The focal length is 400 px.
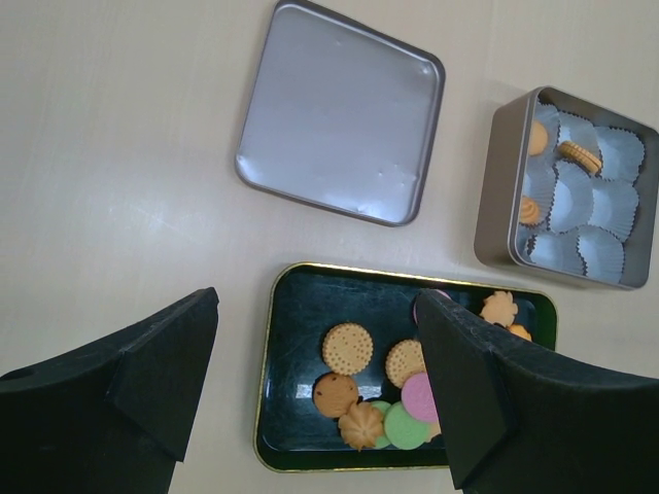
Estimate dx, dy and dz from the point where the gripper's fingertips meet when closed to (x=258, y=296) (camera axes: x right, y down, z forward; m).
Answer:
(-0.060, 0.023, 0.212)

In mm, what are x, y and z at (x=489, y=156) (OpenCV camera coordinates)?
(170, -104, 435)

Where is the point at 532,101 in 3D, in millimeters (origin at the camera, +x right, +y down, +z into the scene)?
(197, -149, 392)

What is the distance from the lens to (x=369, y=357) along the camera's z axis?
0.38m

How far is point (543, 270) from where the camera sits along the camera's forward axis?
40.3 centimetres

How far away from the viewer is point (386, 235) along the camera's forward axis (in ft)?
1.31

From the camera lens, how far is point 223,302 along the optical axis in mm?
352

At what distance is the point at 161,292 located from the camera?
0.34 m

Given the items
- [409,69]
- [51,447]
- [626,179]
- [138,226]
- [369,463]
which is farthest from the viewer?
[626,179]

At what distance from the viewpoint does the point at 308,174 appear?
37.8 centimetres

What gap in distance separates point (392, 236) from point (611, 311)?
30.3 cm

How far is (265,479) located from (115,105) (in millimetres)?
348

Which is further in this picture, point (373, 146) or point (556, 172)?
point (556, 172)

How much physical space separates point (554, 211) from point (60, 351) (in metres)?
0.49

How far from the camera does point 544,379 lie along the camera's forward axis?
2.55 inches

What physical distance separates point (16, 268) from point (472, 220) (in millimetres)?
415

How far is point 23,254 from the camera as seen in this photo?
30.9cm

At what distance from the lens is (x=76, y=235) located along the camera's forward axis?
1.051 ft

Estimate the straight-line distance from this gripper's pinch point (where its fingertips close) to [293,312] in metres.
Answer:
0.23

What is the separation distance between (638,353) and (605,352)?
5.4 centimetres

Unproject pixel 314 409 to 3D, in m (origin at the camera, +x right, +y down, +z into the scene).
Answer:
(-0.016, 0.144, 0.371)

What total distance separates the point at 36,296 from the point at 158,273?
0.295 ft

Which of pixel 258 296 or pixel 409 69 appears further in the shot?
pixel 409 69

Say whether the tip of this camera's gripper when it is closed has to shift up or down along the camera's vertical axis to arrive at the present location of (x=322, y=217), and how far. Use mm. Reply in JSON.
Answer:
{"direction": "up", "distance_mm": 49}

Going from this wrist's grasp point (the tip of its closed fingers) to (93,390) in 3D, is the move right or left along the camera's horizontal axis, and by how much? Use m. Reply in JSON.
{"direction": "left", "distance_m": 0.038}

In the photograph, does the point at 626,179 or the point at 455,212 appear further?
the point at 626,179

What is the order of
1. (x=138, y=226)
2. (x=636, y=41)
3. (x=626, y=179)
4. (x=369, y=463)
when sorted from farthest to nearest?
(x=636, y=41) > (x=626, y=179) > (x=369, y=463) > (x=138, y=226)
